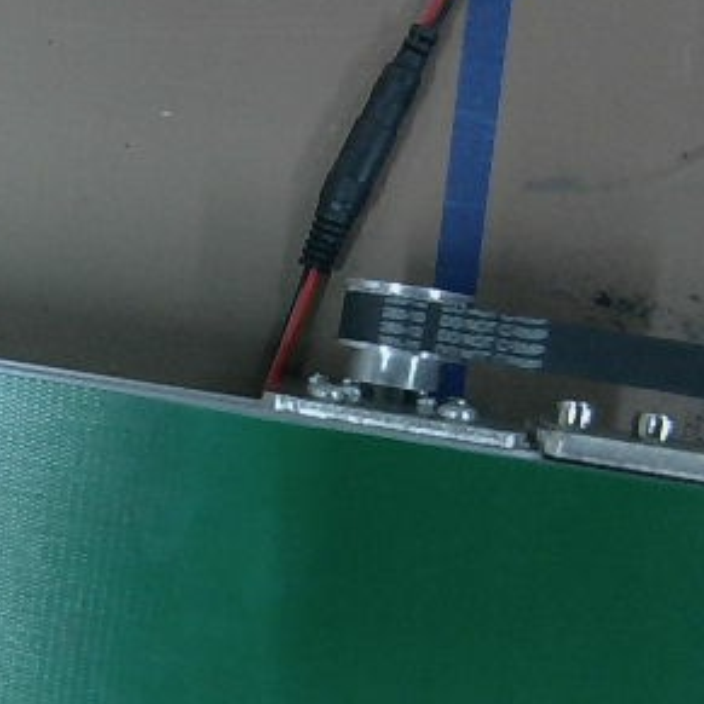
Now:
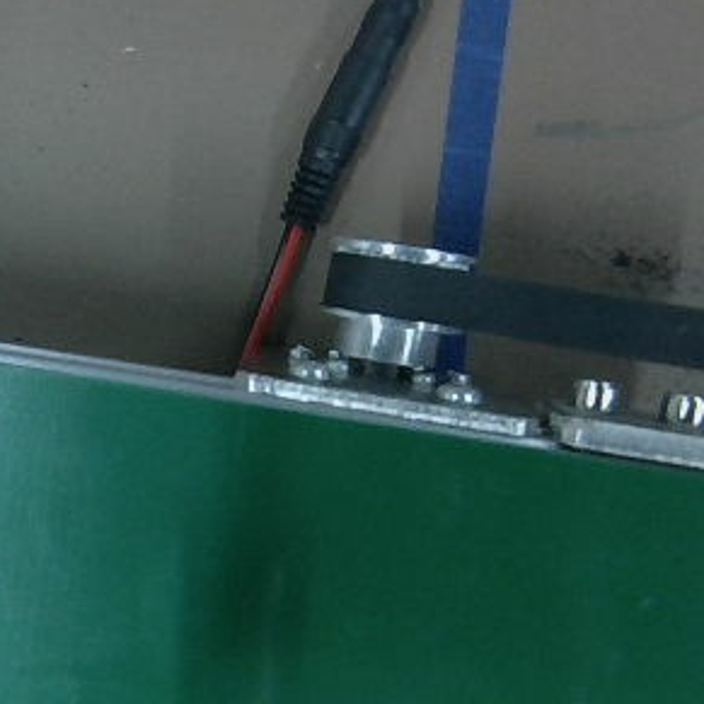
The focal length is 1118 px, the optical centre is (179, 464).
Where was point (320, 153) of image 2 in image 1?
[335, 205]
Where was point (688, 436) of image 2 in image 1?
[654, 448]
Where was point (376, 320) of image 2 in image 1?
[384, 350]
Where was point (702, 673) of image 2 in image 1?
[672, 657]
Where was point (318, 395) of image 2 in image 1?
[334, 412]
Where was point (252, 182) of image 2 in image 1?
[274, 231]
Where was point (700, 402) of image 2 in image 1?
[666, 420]
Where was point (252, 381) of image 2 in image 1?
[278, 400]
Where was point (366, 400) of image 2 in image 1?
[376, 417]
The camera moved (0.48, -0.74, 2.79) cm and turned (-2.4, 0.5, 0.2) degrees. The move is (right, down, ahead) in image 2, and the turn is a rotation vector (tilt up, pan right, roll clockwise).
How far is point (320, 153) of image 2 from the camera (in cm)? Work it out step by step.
In image 1: (335, 205)
Lens distortion: small
With the camera's turn undone = (335, 205) rotated by (2.4, -0.5, -0.2) degrees = (326, 155)
Parallax in x = 326 - 320 = 6 px, too small to triangulate
Depth by eye ≈ 23.0 cm
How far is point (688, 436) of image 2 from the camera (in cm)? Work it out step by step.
In image 1: (654, 448)
Lens distortion: small
With the camera's turn undone = (654, 448) rotated by (2.4, -0.5, -0.2) degrees = (643, 400)
Parallax in x = 643 - 688 = -45 px
Pixels from centre = 643 - 179 = 464 px
Depth = (focal length * move right - pixels from centre * move ahead) / parallax = (1118 * 0.48 - 464 * 2.79) / (-45) = (536.64 - 1294.56) / (-45) = -757.92 / (-45) = 16.8 cm
